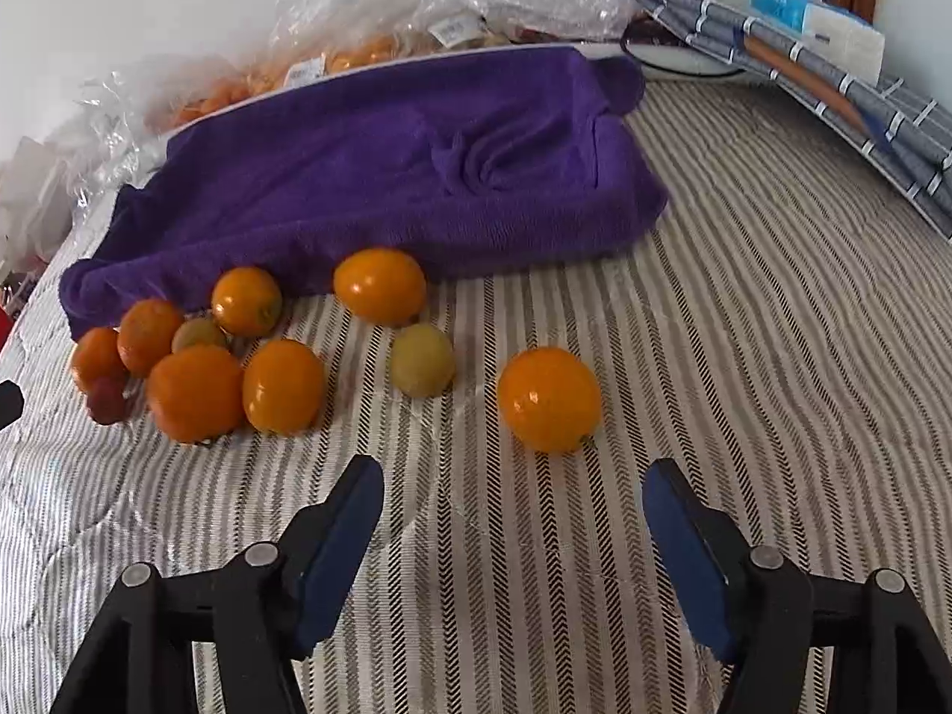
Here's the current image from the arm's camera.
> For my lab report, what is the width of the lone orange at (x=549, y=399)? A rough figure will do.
About 3 cm
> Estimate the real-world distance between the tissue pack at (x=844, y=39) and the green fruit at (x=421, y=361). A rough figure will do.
About 42 cm
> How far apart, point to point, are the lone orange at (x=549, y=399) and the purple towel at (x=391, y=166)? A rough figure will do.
About 19 cm
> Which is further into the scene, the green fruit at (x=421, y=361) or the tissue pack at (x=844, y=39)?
The tissue pack
